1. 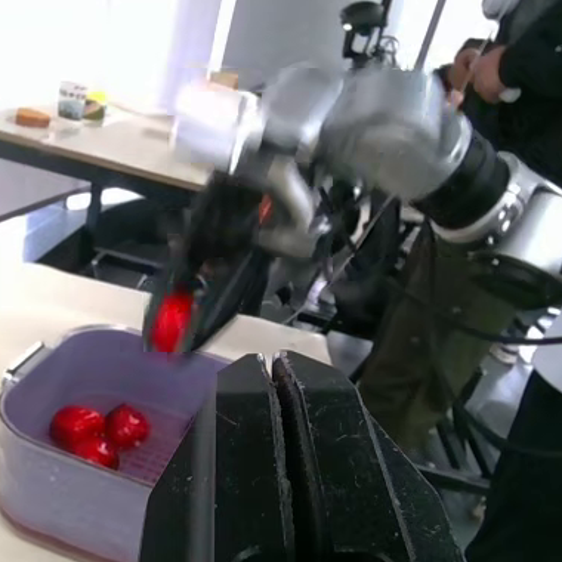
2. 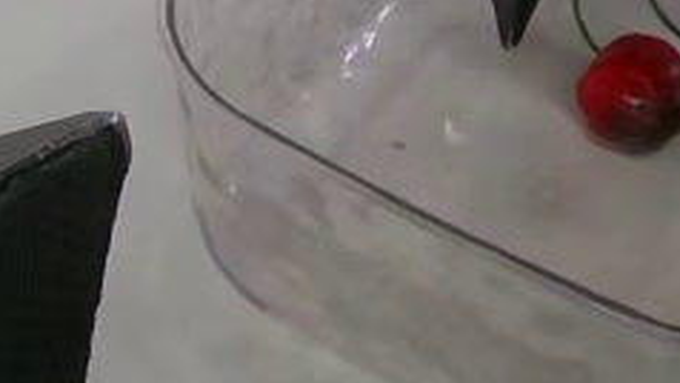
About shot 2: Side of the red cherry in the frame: right.
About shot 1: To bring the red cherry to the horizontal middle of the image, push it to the right.
